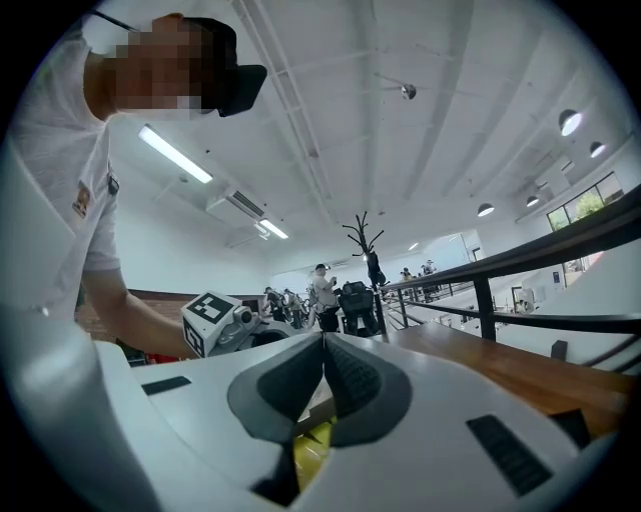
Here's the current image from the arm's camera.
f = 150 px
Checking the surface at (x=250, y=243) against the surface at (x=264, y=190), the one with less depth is the surface at (x=264, y=190).
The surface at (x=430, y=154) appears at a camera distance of 2.88 m.
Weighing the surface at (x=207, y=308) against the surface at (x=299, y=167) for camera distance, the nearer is the surface at (x=207, y=308).
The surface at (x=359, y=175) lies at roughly 3.55 m from the camera.
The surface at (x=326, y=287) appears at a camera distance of 3.07 m.
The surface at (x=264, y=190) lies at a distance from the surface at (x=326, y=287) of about 2.69 m.
